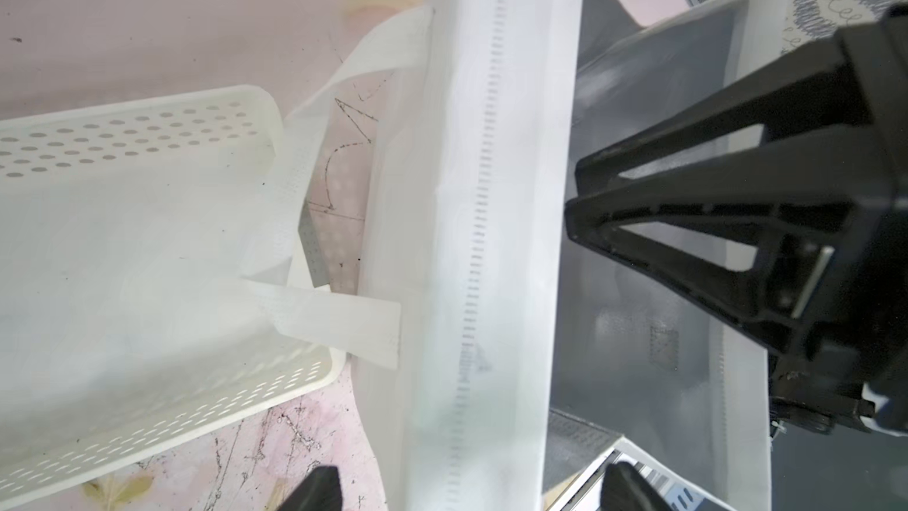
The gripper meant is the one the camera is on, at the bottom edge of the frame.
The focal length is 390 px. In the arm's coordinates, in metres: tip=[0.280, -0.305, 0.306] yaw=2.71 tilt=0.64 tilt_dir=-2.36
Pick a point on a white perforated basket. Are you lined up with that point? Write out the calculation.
White perforated basket: at (100, 344)
Where the gripper would land if lowered straight down: (454, 457)
Offset right in the image ≈ -0.234 m
Offset up in the image ≈ 0.018 m
Image right, in the arm's axes = (cos(yaw), sin(yaw)) = (cos(2.71), sin(2.71)) = (-0.908, 0.418)
Image up, in the arm's axes = (-sin(yaw), cos(yaw)) = (-0.418, -0.908)
Move = offset right * image right + offset up * image up = -0.234 * (-0.908, 0.418) + 0.018 * (-0.418, -0.908) = (0.205, -0.114) m
New position = tip + move = (0.280, -0.305) + (0.205, -0.114) = (0.485, -0.419) m
Distance to move = sqrt(0.205^2 + (-0.114)^2) = 0.235 m
Lined up (within 0.02 m)? 0.235 >= 0.02, so no
